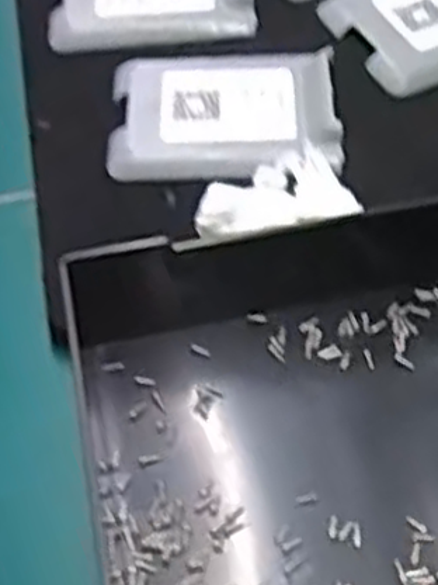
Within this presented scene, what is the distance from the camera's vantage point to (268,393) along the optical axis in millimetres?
366

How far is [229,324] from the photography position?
0.385 meters

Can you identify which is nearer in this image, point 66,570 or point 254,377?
point 66,570

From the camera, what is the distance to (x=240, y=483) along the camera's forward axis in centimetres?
34.3

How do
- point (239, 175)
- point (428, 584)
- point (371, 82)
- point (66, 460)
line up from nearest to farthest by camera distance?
point (428, 584) < point (66, 460) < point (239, 175) < point (371, 82)

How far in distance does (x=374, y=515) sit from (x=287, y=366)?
67 millimetres

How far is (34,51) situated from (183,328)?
0.196 metres

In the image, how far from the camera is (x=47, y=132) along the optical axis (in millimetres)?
452

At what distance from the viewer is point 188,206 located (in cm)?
40.5

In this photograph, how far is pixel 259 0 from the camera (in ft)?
1.637

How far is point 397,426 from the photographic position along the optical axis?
0.352 m

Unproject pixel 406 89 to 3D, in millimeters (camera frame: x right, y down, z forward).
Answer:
(87, -95, 459)

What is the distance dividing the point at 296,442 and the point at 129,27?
24.1 centimetres

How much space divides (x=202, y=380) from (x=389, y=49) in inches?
7.87

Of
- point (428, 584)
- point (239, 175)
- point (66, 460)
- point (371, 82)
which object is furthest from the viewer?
point (371, 82)

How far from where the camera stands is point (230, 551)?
0.328 meters

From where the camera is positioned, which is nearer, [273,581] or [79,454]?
[273,581]

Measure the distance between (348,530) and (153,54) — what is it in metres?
0.257

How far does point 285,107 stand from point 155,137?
0.197 feet

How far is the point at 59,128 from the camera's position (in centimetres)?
45.4

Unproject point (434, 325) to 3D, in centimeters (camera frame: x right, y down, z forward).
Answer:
(8.3, 1.3, 38.0)

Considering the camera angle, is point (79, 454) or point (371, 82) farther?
point (371, 82)

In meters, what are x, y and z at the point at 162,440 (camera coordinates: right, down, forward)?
(-0.020, 0.053, 0.354)
